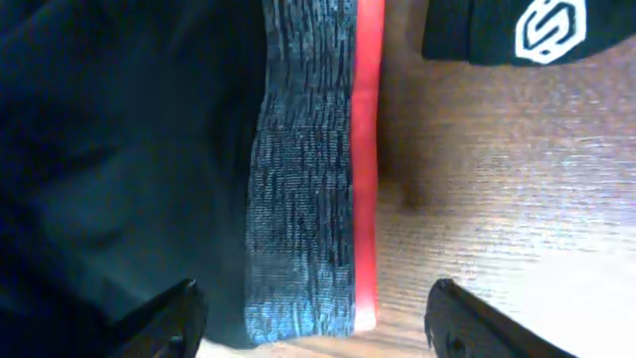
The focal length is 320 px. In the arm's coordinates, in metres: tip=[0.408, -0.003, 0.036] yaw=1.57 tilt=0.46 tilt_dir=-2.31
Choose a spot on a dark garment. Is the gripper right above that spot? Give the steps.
Dark garment: at (522, 33)
Spot straight below the gripper: (336, 269)
Offset right in the image ≈ 0.054 m
Offset up in the image ≈ 0.078 m
Image right, in the arm's axes = (cos(yaw), sin(yaw)) = (cos(1.57), sin(1.57)) = (0.001, 1.000)
Image up, in the arm's axes = (-sin(yaw), cos(yaw)) = (-1.000, 0.001)
Move = offset right × image right + offset up × image up = 0.054 × (0.001, 1.000) + 0.078 × (-1.000, 0.001) = (-0.078, 0.054) m
New position = tip + move = (0.408, -0.003) + (-0.078, 0.054) = (0.330, 0.051) m
Distance to move = √((-0.078)² + 0.054²) = 0.095 m
Lined up (within 0.02 m)? 0.095 ≥ 0.02, so no
